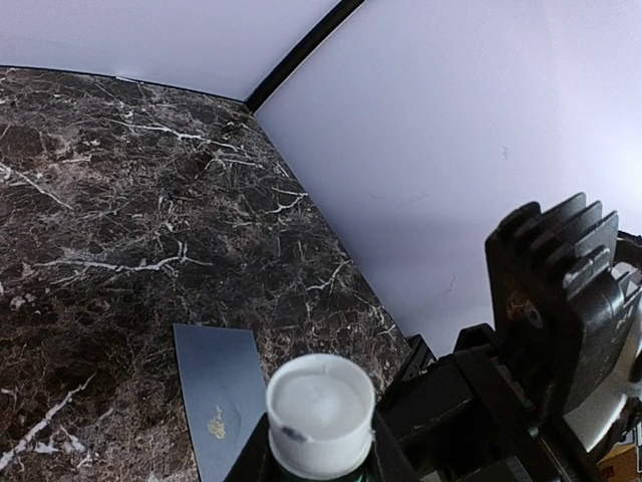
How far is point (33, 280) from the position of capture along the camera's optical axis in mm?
251

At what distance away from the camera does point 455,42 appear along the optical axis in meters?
0.61

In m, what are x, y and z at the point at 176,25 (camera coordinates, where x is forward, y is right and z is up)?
(0.514, -0.251, 0.399)

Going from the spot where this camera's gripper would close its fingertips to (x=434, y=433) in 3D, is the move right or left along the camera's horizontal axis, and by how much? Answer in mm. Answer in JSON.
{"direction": "right", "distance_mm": 41}

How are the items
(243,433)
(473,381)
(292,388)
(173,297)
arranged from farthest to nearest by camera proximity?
(173,297), (243,433), (473,381), (292,388)

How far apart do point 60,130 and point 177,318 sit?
0.30 meters

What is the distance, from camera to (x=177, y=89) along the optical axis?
62.3 centimetres

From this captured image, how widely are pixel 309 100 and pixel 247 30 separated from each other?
0.24 meters

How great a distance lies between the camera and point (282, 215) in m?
0.64

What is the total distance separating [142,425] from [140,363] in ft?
0.20

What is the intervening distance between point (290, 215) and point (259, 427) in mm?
585

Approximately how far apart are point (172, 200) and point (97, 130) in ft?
0.51

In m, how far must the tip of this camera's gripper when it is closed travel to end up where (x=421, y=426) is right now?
0.04

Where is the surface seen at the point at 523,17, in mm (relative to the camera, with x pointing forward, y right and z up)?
(524, 444, 473)

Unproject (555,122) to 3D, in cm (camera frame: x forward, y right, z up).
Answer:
(54.1, 48.5, 24.0)

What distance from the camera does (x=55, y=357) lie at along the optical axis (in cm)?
23.2

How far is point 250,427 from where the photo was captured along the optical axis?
0.34 metres

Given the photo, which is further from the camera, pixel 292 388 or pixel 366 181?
pixel 366 181

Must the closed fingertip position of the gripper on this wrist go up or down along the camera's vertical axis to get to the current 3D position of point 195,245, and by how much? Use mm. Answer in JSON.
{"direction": "up", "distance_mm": 50}

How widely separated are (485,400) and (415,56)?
74.7 centimetres

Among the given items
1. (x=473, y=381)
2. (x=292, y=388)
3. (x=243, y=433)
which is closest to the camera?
(x=292, y=388)

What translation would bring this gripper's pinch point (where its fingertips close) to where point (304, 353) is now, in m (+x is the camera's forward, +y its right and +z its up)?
(0.376, -0.014, -0.103)

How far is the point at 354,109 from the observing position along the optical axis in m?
0.76

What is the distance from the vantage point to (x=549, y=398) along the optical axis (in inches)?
3.66

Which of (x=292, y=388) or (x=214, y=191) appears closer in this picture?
(x=292, y=388)

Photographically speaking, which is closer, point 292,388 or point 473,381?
point 292,388

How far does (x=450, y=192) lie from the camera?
0.68 m
